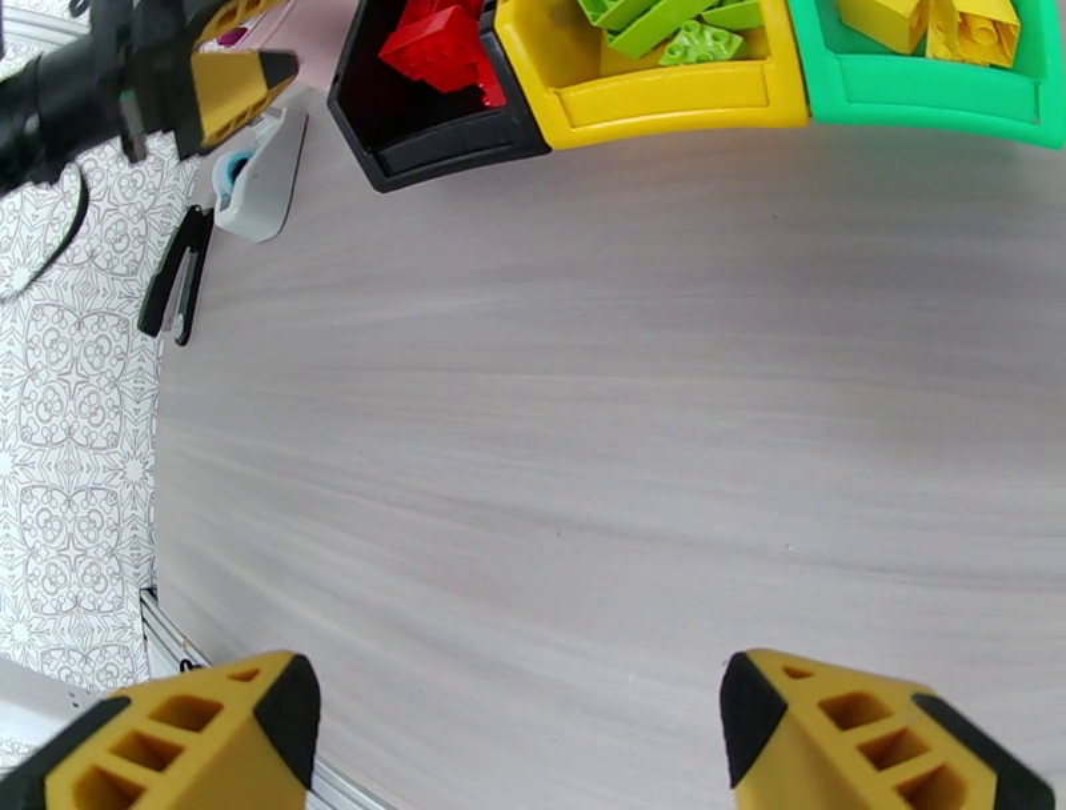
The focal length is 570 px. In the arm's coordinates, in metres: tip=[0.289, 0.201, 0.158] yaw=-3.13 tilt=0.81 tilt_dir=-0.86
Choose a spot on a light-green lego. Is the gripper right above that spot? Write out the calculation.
Light-green lego: pixel (701, 43)
Going straight down, the gripper lands at: (740, 561)
Gap right in the image ≈ 0.015 m, after correcting for the viewing angle (in raw pixels, the point is left of the landing spot)
Gap up in the image ≈ 0.223 m
Image right, in the arm's axes = (cos(yaw), sin(yaw)) = (cos(-3.13), sin(-3.13)) = (-1.000, -0.012)
Image up, in the arm's axes = (-sin(yaw), cos(yaw)) = (0.012, -1.000)
Move = gap right × image right + gap up × image up = 0.015 × (-1.000, -0.012) + 0.223 × (0.012, -1.000) = (-0.012, -0.223) m
New position = tip + move = (0.289, 0.201) + (-0.012, -0.223) = (0.277, -0.022) m
Length of the move = √((-0.012)² + (-0.223)²) = 0.223 m
Lined up (within 0.02 m)? 0.223 ≥ 0.02, so no
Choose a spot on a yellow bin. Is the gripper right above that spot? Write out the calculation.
Yellow bin: pixel (590, 93)
Going straight down, the gripper lands at: (740, 561)
Gap right in the image ≈ -0.034 m
Gap up in the image ≈ 0.192 m
Image right, in the arm's axes = (cos(yaw), sin(yaw)) = (cos(-3.13), sin(-3.13)) = (-1.000, -0.012)
Image up, in the arm's axes = (-sin(yaw), cos(yaw)) = (0.012, -1.000)
Move = gap right × image right + gap up × image up = -0.034 × (-1.000, -0.012) + 0.192 × (0.012, -1.000) = (0.036, -0.192) m
New position = tip + move = (0.289, 0.201) + (0.036, -0.192) = (0.325, 0.009) m
Length of the move = √(0.036² + (-0.192)²) = 0.195 m
Lined up (within 0.02 m)? 0.195 ≥ 0.02, so no
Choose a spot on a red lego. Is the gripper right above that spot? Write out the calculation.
Red lego: pixel (435, 45)
Going straight down, the gripper lands at: (740, 561)
Gap right in the image ≈ -0.120 m
Gap up in the image ≈ 0.265 m
Image right, in the arm's axes = (cos(yaw), sin(yaw)) = (cos(-3.13), sin(-3.13)) = (-1.000, -0.012)
Image up, in the arm's axes = (-sin(yaw), cos(yaw)) = (0.012, -1.000)
Move = gap right × image right + gap up × image up = -0.120 × (-1.000, -0.012) + 0.265 × (0.012, -1.000) = (0.123, -0.264) m
New position = tip + move = (0.289, 0.201) + (0.123, -0.264) = (0.412, -0.063) m
Length of the move = √(0.123² + (-0.264)²) = 0.291 m
Lined up (within 0.02 m)? 0.291 ≥ 0.02, so no
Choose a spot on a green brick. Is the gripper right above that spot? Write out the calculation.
Green brick: pixel (668, 20)
Going straight down, the gripper lands at: (740, 561)
Gap right in the image ≈ 0.003 m
Gap up in the image ≈ 0.240 m
Image right, in the arm's axes = (cos(yaw), sin(yaw)) = (cos(-3.13), sin(-3.13)) = (-1.000, -0.012)
Image up, in the arm's axes = (-sin(yaw), cos(yaw)) = (0.012, -1.000)
Move = gap right × image right + gap up × image up = 0.003 × (-1.000, -0.012) + 0.240 × (0.012, -1.000) = (0.000, -0.240) m
New position = tip + move = (0.289, 0.201) + (0.000, -0.240) = (0.289, -0.039) m
Length of the move = √(0.000² + (-0.240)²) = 0.240 m
Lined up (within 0.02 m)? 0.240 ≥ 0.02, so no
